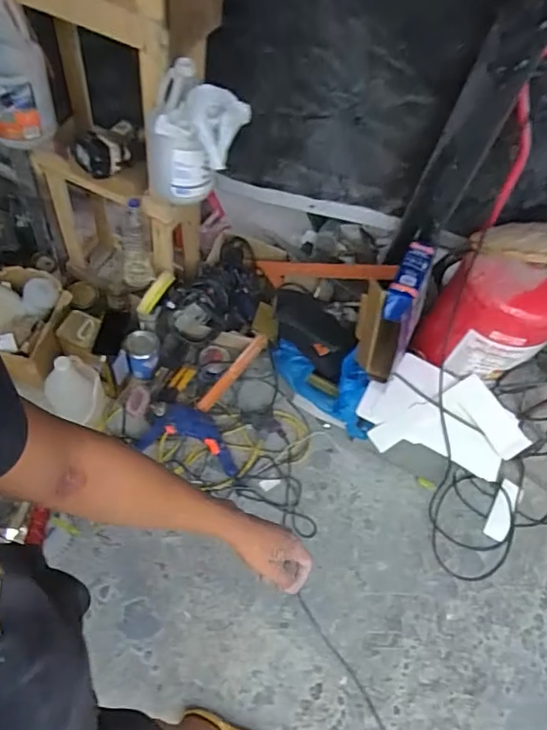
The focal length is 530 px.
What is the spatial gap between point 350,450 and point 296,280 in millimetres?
574

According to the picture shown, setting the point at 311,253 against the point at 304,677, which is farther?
the point at 311,253

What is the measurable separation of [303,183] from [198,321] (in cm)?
50.0

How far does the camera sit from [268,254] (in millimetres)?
1869

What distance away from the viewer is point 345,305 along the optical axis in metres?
1.701

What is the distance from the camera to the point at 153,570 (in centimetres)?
137.8

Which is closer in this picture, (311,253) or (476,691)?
(476,691)

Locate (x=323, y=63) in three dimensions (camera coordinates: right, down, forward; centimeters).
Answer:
(11.0, -69.3, 131.9)

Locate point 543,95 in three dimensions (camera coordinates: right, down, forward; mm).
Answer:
(607, -603, 1309)

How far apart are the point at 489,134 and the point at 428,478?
917mm

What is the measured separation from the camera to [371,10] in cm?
120.3

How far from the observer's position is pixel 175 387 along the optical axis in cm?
162.1

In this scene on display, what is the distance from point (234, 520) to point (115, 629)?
0.960 m

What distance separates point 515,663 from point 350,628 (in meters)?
0.455

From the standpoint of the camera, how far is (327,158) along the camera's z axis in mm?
1528

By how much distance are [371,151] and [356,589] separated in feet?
3.934

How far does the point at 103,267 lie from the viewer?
1909mm

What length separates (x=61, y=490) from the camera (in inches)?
17.00

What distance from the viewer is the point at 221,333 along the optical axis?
161.4 cm

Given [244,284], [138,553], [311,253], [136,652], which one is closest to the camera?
[136,652]

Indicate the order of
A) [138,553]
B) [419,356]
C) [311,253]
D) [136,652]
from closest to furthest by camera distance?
[136,652], [138,553], [419,356], [311,253]

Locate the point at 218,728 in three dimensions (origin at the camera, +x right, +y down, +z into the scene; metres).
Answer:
(-0.127, 0.848, 1.139)

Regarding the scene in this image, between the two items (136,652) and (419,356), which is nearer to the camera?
(136,652)
